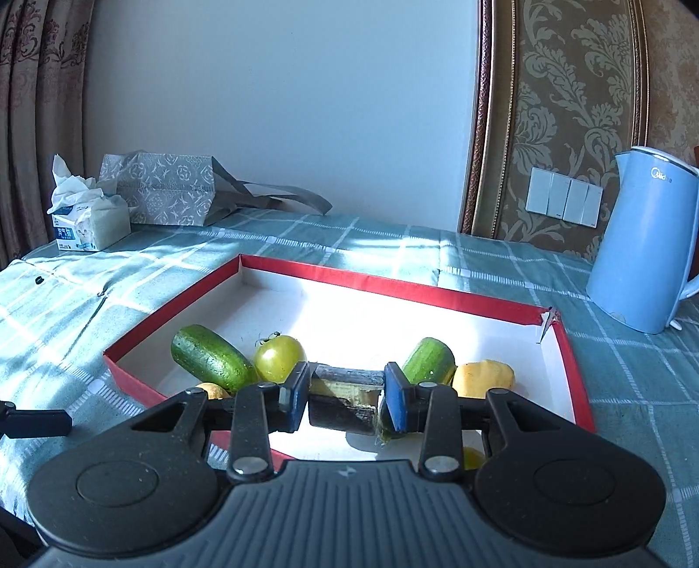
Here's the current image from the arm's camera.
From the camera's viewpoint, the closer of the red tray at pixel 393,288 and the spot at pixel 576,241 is the red tray at pixel 393,288.
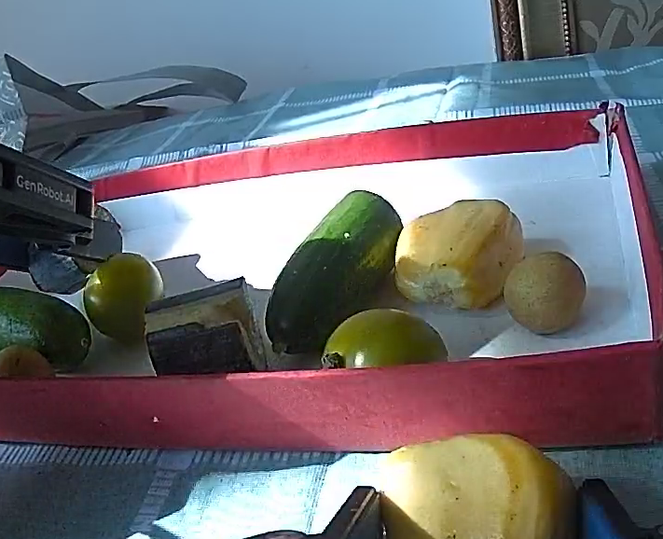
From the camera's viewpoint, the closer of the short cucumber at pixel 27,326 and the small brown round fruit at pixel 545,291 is the small brown round fruit.
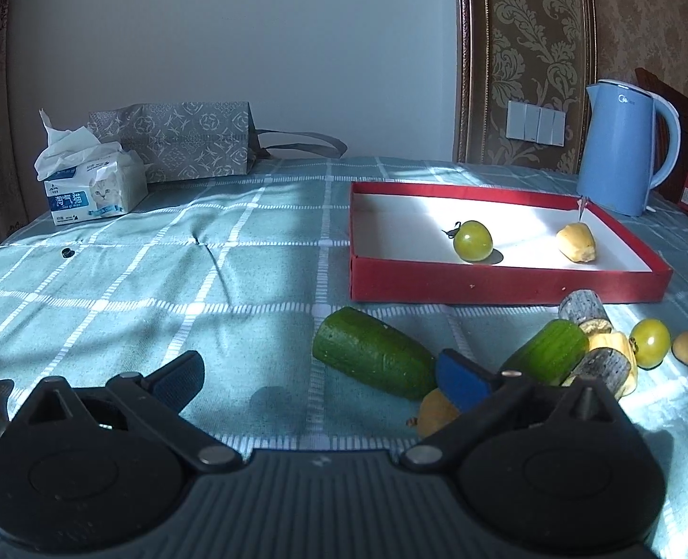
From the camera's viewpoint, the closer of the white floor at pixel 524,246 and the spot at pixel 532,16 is the white floor at pixel 524,246.
